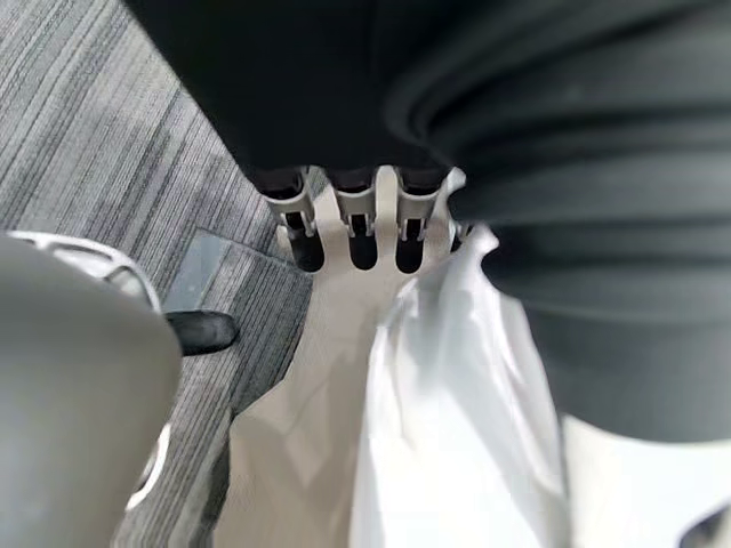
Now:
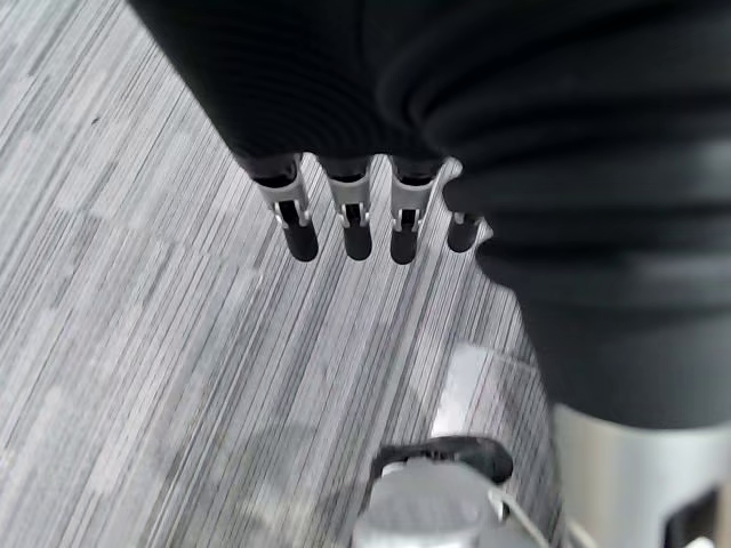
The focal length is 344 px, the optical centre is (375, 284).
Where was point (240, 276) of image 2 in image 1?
out of view
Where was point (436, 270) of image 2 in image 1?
[179, 157]
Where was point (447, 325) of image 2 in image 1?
[184, 213]
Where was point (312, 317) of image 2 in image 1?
[23, 190]
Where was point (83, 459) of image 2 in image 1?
out of view
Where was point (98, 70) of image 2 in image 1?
out of view
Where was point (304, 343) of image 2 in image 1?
[12, 216]
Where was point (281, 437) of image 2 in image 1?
out of view
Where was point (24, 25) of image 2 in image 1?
out of view
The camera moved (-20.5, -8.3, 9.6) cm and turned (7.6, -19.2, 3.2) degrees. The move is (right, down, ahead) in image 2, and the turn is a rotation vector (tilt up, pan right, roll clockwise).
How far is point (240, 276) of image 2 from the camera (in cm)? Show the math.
Same point in image 1: out of view, so can't triangulate
Depth ≈ 51.6 cm
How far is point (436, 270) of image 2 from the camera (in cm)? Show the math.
Same point in image 1: (179, 157)
Lens distortion: small
With the camera's turn undone = (179, 157) rotated by (-7.6, 19.2, -3.2) degrees = (311, 225)
Disparity in x = 311 - 436 = -125 px
Pixels from centre = 311 - 375 = -64 px
Depth = (focal length * move right - pixels from centre * move ahead) / disparity = (344 * (-20.5) - (-64) * 9.6) / (-125) = (-7052 - (-614.4)) / (-125) = -6437.6 / (-125) = 51.5 cm
